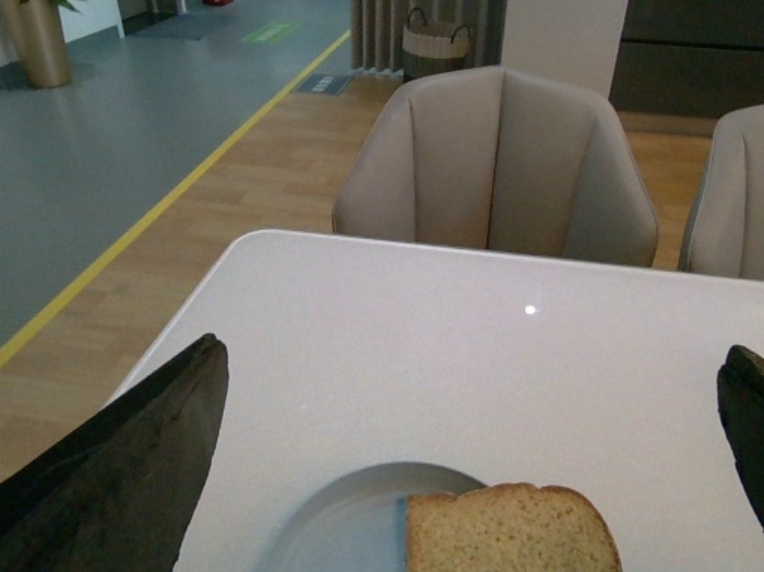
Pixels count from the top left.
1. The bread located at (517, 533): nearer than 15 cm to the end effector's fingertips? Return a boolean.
false
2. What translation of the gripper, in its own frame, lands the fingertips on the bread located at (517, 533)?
5.8 cm right; 29.6 cm down; 16.2 cm forward
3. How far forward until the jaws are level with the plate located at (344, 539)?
18.7 cm
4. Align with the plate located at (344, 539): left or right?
left
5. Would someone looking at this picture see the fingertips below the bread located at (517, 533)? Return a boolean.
false
